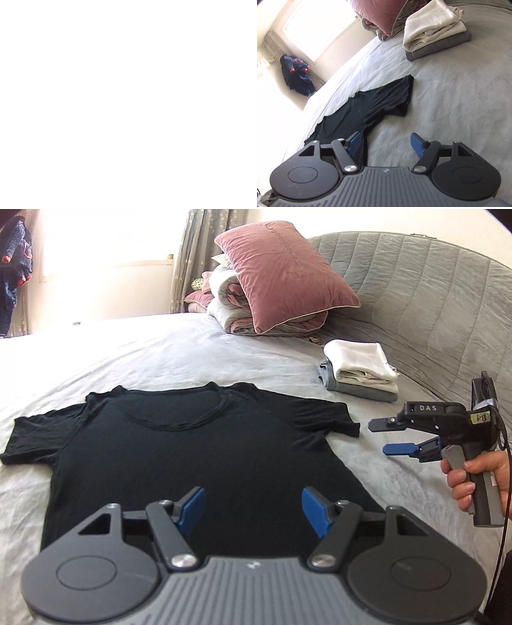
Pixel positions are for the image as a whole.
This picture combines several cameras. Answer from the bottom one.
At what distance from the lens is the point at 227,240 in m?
0.806

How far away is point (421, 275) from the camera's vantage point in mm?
605

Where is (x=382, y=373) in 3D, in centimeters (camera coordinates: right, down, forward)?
(31.0, -14.6, 50.1)

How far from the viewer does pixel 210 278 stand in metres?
1.129

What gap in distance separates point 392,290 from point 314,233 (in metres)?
0.851

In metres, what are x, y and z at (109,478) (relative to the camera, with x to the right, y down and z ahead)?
(-0.159, 0.048, 0.225)

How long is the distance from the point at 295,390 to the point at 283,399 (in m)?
0.061

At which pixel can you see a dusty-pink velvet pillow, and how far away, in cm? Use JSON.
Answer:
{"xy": [281, 276], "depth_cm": 70.4}

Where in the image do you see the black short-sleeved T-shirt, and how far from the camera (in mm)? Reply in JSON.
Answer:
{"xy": [191, 452], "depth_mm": 286}

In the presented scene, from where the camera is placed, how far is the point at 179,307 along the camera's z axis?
1.966 m

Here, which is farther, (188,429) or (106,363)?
(106,363)

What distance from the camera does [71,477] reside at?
0.688ft

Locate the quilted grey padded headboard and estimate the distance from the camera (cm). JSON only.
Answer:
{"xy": [432, 289], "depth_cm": 58.1}

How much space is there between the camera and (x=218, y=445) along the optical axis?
306mm

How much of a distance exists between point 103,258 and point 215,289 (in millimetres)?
1788

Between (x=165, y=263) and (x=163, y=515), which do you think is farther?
(x=165, y=263)

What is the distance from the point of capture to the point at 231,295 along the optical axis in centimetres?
85.6

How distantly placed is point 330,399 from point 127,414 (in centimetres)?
38.8

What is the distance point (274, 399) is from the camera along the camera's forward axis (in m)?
0.439

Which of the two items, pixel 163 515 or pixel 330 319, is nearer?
pixel 163 515
